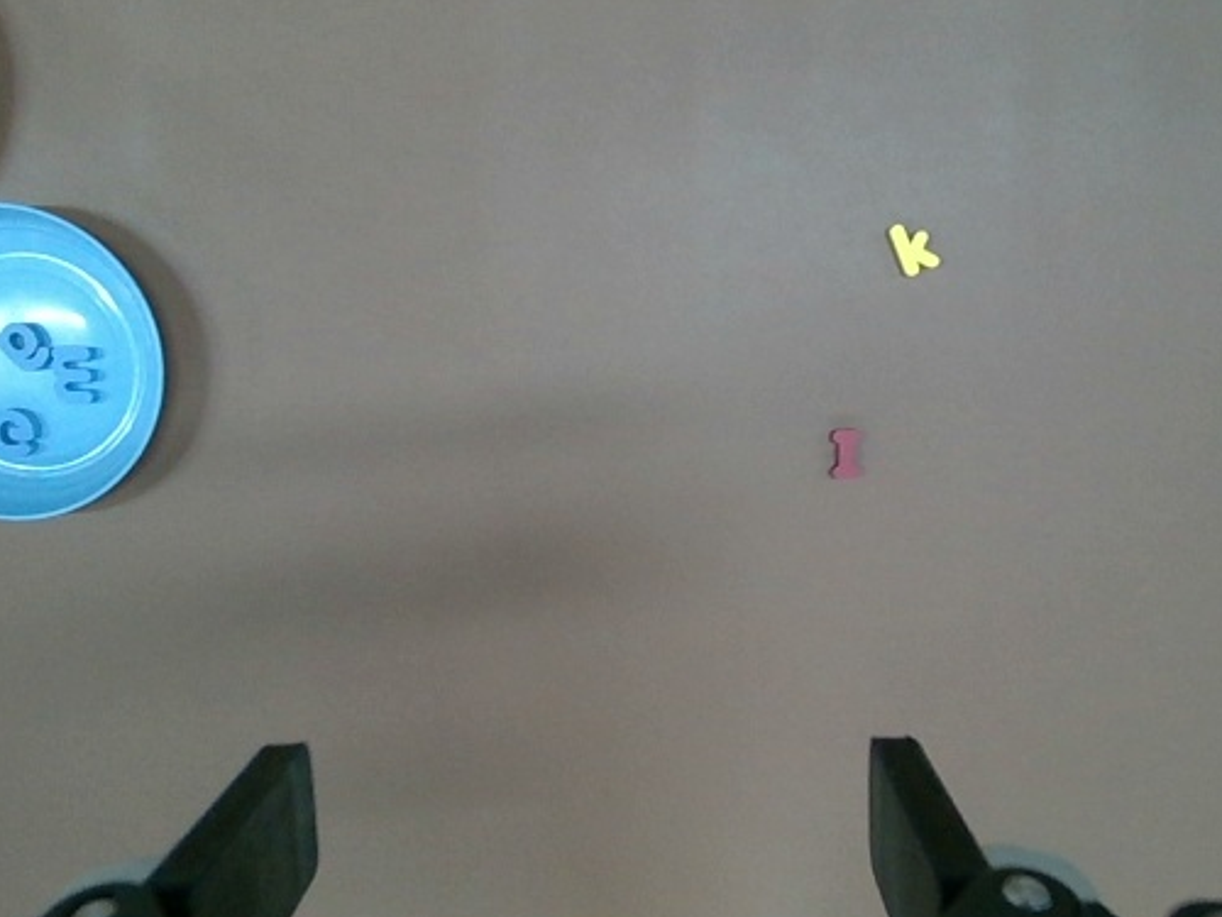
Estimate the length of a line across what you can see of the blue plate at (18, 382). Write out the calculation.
Real span: about 19.8 cm
Opposite edges: (15, 206), (15, 519)
Span in the image = 519 - 206 = 313 px
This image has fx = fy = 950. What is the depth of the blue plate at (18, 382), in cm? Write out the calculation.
Distance = focal length * real span / span in the image = 950 * 19.8 / 313 = 60.1 cm
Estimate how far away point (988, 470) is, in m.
0.618
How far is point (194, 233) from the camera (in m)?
0.603
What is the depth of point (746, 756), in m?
0.644
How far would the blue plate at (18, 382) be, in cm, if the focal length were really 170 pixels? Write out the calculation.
Distance = focal length * real span / span in the image = 170 * 19.8 / 313 = 10.8 cm
